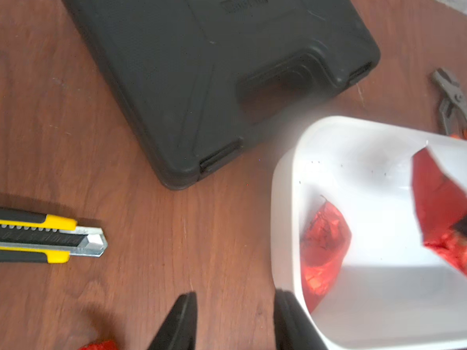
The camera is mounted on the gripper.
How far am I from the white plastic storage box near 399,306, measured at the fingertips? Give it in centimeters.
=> about 25.0 cm
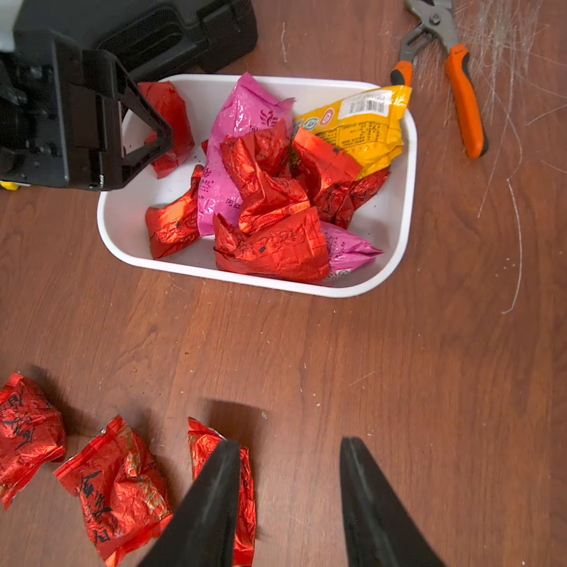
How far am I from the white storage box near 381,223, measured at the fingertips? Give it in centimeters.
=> about 22.8 cm
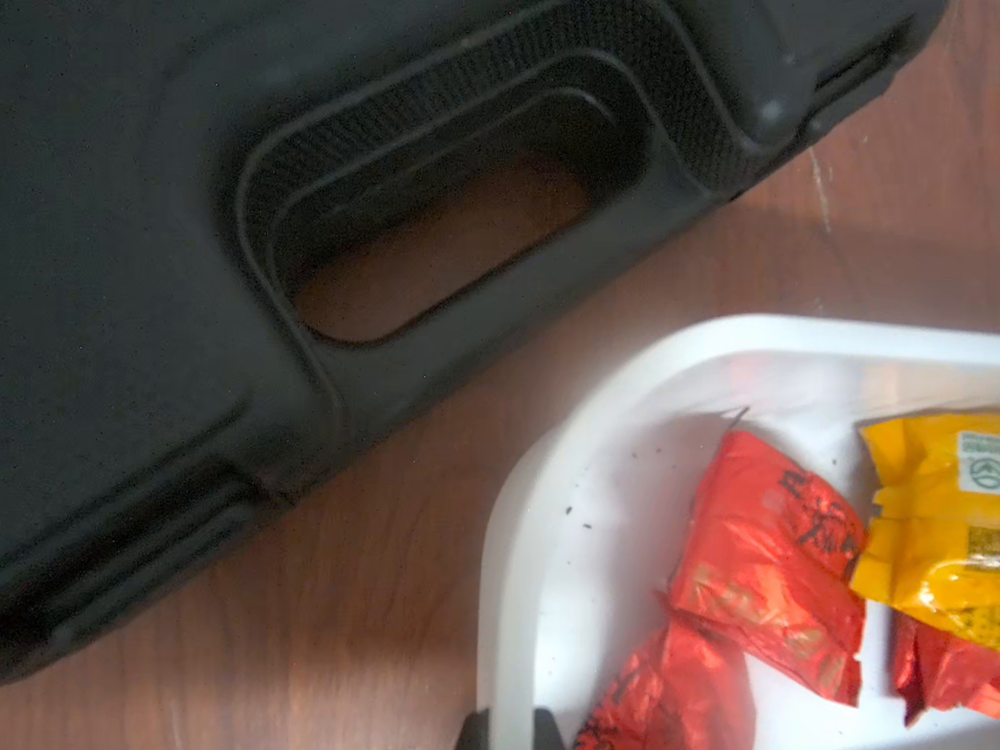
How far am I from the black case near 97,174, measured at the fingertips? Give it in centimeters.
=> about 10.5 cm
